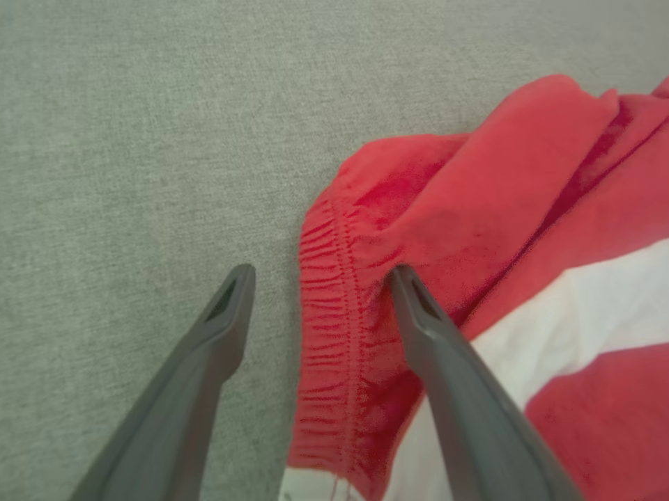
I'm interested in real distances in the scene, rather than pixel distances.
Prompt: Length of the straight line joining pixel (92,328) and pixel (201,146)?
Response: About 3.0 inches, straight-line.

Prompt: Is pixel (24,270) less than 8 inches from the camera? Return a boolean.
Response: true

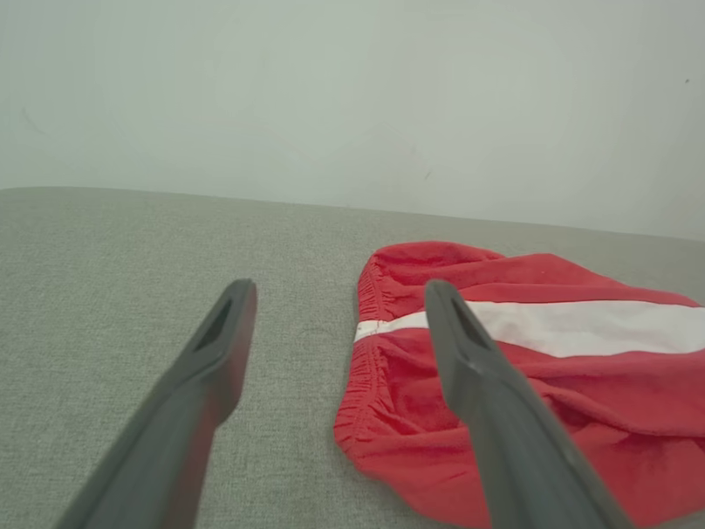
Prompt: Length of the straight line joining pixel (331,504) and pixel (550,150)?
Response: About 26.8 inches, straight-line.

Prompt: Is pixel (176,150) less than 13 inches from the camera? Return a boolean.
Response: false

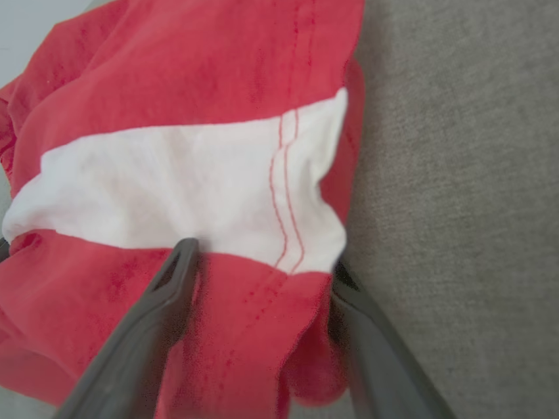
Prompt: Length of the straight line joining pixel (59,243) and pixel (374,274)?
Response: About 5.2 inches, straight-line.

Prompt: Is pixel (525,289) less than 1.2 inches from the camera? Return a boolean.
Response: false

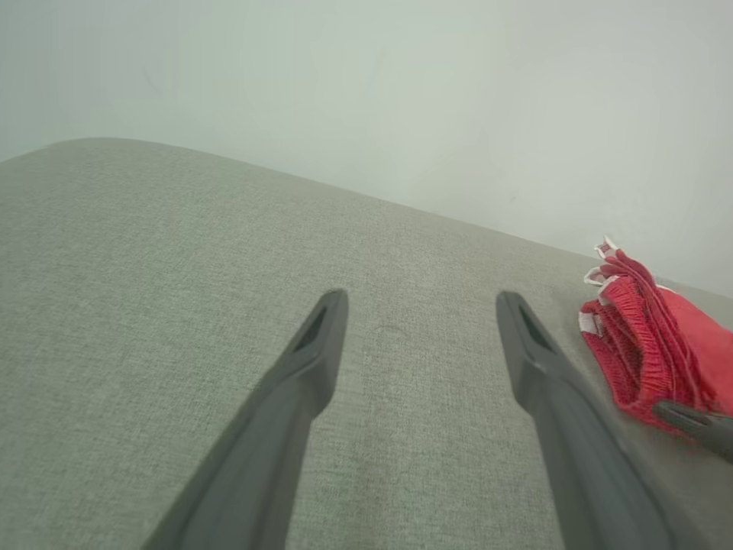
Prompt: Length of the straight line joining pixel (417,59) and the garment near (682,359)?
Response: About 20.0 inches, straight-line.

Prompt: Is pixel (362,347) less than 20 inches from the camera? Return a boolean.
Response: true

